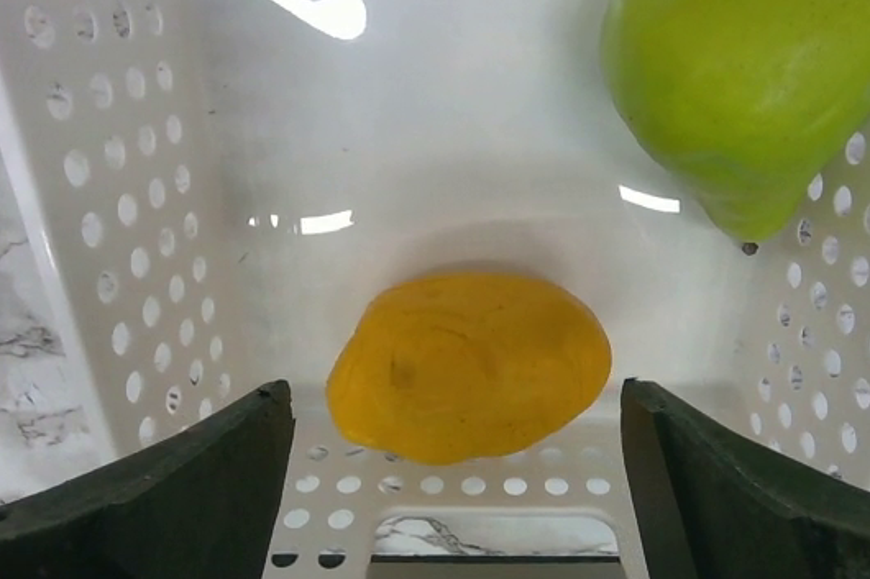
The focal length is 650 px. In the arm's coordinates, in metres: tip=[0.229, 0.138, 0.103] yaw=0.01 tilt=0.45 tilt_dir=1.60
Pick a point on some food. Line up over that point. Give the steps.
Food: pixel (467, 364)
Where the gripper would land: (467, 305)
Gap right in the image ≈ 0.000 m
Gap up in the image ≈ -0.013 m
Image right, in the arm's axes = (cos(yaw), sin(yaw)) = (cos(0.01), sin(0.01)) = (1.000, 0.010)
Image up, in the arm's axes = (-sin(yaw), cos(yaw)) = (-0.010, 1.000)
Move = gap right × image right + gap up × image up = 0.000 × (1.000, 0.010) + (-0.013) × (-0.010, 1.000) = (0.000, -0.013) m
Target = tip + move = (0.229, 0.138) + (0.000, -0.013) = (0.229, 0.125) m
Distance to move = √(0.000² + (-0.013)²) = 0.013 m
Lined up already (within 0.02 m)? 0.013 < 0.02, so yes
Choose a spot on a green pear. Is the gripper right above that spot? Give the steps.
Green pear: pixel (750, 46)
Where the gripper would land: (467, 305)
Gap right in the image ≈ 0.063 m
Gap up in the image ≈ 0.074 m
Image right, in the arm's axes = (cos(yaw), sin(yaw)) = (cos(0.01), sin(0.01)) = (1.000, 0.010)
Image up, in the arm's axes = (-sin(yaw), cos(yaw)) = (-0.010, 1.000)
Move = gap right × image right + gap up × image up = 0.063 × (1.000, 0.010) + 0.074 × (-0.010, 1.000) = (0.062, 0.075) m
Target = tip + move = (0.229, 0.138) + (0.062, 0.075) = (0.291, 0.213) m
Distance to move = √(0.062² + 0.075²) = 0.097 m
Lined up (within 0.02 m)? 0.097 ≥ 0.02, so no
